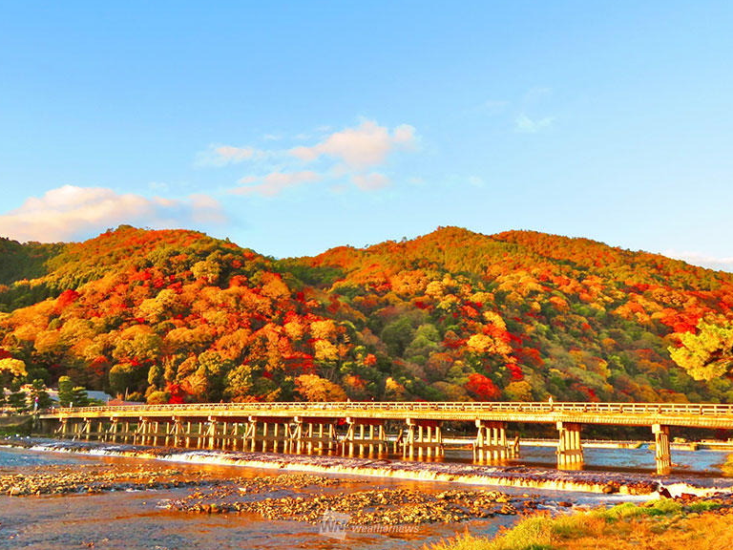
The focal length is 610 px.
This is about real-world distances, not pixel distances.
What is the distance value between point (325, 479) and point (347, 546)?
669 inches

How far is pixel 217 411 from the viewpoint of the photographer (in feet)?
202

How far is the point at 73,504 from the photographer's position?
26.0 m

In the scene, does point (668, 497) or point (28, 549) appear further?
point (668, 497)

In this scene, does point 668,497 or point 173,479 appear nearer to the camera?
point 668,497

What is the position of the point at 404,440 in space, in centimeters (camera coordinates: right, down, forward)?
(358, 1575, 5760)

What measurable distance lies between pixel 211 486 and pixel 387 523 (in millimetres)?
13592

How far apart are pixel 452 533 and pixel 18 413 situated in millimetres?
72463

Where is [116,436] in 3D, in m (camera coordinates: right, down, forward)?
(-30.99, 20.13, 75.51)

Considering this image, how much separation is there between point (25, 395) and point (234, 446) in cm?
3336

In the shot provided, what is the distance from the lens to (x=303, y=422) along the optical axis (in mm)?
59678

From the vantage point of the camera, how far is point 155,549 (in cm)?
1835

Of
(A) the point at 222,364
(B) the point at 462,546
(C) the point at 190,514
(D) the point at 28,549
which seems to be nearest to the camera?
(B) the point at 462,546

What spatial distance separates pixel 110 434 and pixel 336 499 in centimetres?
5781

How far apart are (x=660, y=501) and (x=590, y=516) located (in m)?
5.92

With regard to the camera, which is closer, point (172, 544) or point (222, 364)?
point (172, 544)

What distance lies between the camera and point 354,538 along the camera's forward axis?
20184 millimetres

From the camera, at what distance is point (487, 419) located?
47.1m

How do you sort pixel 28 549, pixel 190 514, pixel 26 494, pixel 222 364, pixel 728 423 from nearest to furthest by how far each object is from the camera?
pixel 28 549 < pixel 190 514 < pixel 26 494 < pixel 728 423 < pixel 222 364

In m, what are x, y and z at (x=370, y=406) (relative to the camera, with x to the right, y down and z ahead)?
(0.40, 12.16, 56.09)

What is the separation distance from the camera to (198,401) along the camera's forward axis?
7803 cm

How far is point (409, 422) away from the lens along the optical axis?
170 ft

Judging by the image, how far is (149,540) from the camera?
19.4 meters
